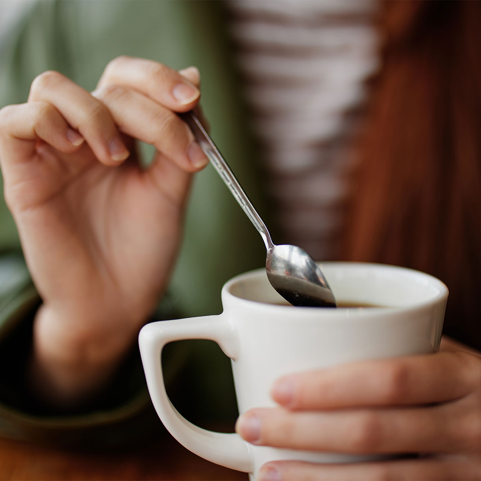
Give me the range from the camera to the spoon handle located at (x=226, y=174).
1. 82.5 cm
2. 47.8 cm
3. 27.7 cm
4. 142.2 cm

3. 27.7 cm

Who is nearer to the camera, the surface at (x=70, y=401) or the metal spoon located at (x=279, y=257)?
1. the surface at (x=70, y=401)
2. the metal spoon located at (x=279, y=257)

2. the metal spoon located at (x=279, y=257)

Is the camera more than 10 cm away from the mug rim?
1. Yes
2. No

1. Yes

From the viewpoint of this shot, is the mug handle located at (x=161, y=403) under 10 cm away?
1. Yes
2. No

2. No

